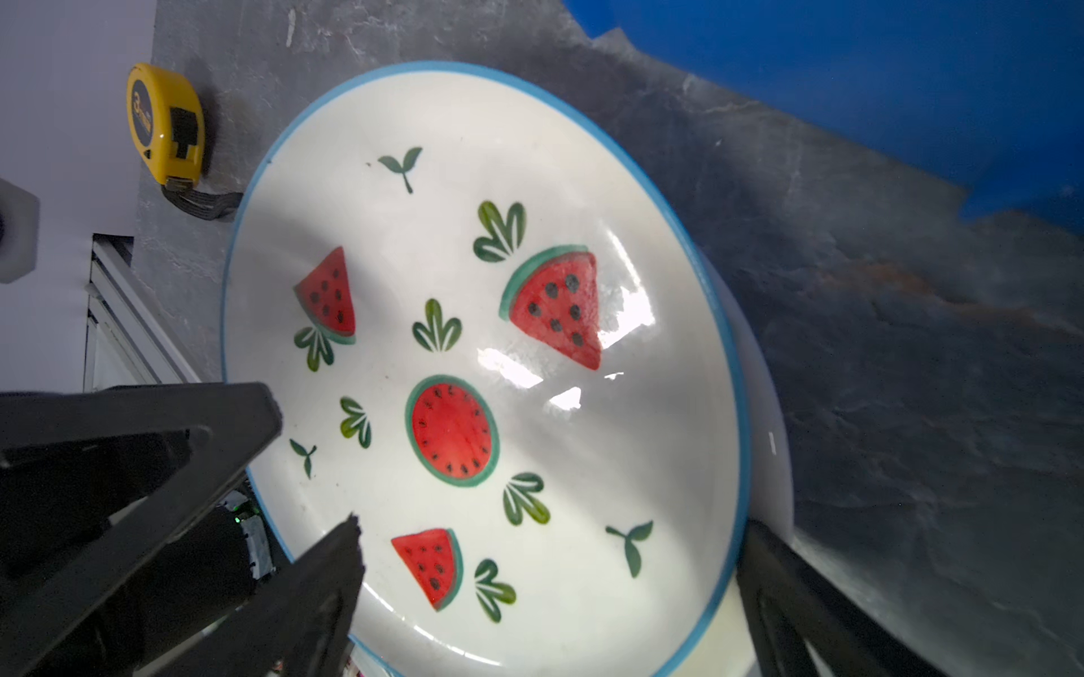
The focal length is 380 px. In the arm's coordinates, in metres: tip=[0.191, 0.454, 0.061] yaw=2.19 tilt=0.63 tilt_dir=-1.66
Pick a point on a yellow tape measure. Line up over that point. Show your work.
Yellow tape measure: at (167, 128)
Going straight down, the gripper lands at: (590, 488)
Offset right in the image ≈ -0.265 m
Offset up in the image ≈ 0.151 m
Image right, in the arm's axes = (cos(yaw), sin(yaw)) = (cos(2.19), sin(2.19)) = (-0.580, 0.814)
Image up, in the arm's axes = (-sin(yaw), cos(yaw)) = (-0.814, -0.580)
Move = offset right × image right + offset up × image up = -0.265 × (-0.580, 0.814) + 0.151 × (-0.814, -0.580) = (0.031, -0.303) m
Target = tip + move = (0.191, 0.454) + (0.031, -0.303) = (0.222, 0.151) m
Distance to move = √(0.031² + (-0.303)²) = 0.305 m
Lined up before moving (within 0.02 m)? 0.305 ≥ 0.02, so no
